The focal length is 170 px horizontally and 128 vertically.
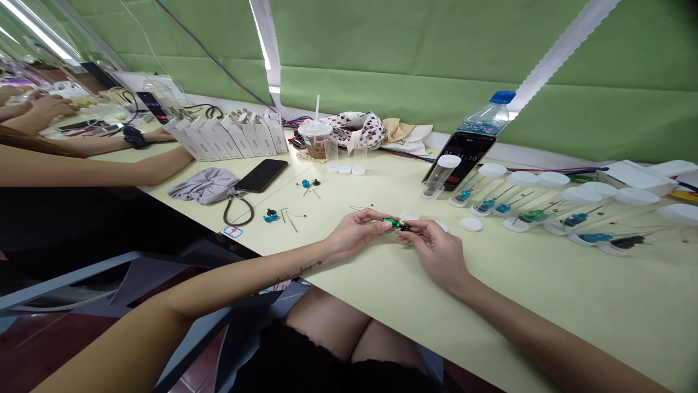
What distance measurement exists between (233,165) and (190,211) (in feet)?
0.71

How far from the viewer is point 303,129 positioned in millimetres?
453

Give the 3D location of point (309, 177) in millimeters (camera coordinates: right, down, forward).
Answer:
(-107, -66, 460)

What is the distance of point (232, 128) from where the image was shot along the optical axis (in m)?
0.45

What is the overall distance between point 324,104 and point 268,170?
35.8 centimetres

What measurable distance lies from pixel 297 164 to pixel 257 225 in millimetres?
264

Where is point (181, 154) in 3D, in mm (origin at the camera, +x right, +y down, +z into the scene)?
(-501, -164, 489)

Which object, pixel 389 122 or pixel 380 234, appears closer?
pixel 380 234

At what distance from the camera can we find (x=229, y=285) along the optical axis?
22.5cm

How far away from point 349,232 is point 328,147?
348mm

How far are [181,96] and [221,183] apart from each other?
1001 mm

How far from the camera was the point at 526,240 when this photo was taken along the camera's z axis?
335 millimetres

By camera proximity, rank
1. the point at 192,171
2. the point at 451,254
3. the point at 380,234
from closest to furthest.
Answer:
the point at 451,254, the point at 380,234, the point at 192,171

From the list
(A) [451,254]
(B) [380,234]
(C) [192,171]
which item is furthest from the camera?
(C) [192,171]

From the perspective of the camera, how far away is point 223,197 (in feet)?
1.29

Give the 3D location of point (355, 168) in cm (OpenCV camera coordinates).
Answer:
(1.6, -10.0, 47.4)

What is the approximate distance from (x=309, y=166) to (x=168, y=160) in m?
0.39

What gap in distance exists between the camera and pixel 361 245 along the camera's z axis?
0.30 meters

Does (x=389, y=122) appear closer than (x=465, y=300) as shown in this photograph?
No

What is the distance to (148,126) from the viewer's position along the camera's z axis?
2.400ft

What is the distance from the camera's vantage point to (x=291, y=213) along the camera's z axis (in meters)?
0.37

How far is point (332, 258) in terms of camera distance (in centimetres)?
26.9
